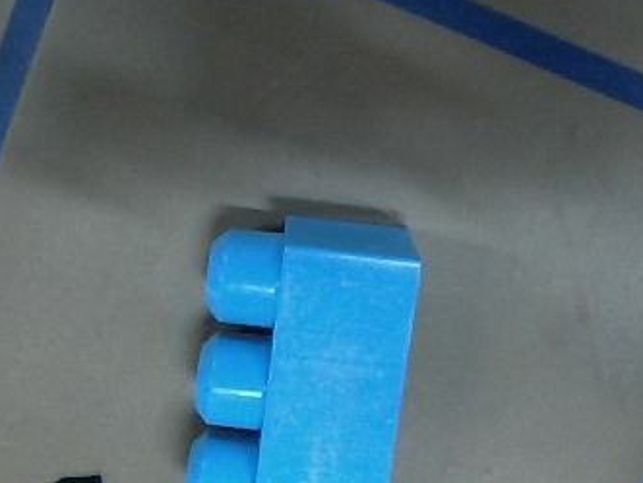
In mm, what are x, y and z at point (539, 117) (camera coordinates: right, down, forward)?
(63, -36, 257)

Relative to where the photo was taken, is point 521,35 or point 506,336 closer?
point 521,35

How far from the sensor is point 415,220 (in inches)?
10.45

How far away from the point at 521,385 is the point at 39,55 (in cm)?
17.4

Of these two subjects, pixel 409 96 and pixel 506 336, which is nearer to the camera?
pixel 409 96

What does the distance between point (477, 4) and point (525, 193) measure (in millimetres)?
57

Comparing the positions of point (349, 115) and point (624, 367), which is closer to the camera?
point (349, 115)

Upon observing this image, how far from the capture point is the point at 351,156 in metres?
0.259

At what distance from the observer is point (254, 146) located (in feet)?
0.845

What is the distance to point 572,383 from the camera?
283mm

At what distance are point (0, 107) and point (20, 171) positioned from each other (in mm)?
19

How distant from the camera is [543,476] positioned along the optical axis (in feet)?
0.958

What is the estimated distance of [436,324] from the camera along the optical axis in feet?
0.905

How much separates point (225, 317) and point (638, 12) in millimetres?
143

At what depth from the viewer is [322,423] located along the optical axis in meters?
0.249

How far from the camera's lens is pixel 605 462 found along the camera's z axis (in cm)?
29.1

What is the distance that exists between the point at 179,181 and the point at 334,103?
0.165 ft

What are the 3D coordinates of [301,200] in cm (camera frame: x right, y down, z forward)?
(-0.6, -1.2, 26.3)

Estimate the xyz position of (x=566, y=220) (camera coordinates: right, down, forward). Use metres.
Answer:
(0.072, -0.006, 0.267)

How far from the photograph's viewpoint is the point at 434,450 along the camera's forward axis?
0.288 metres
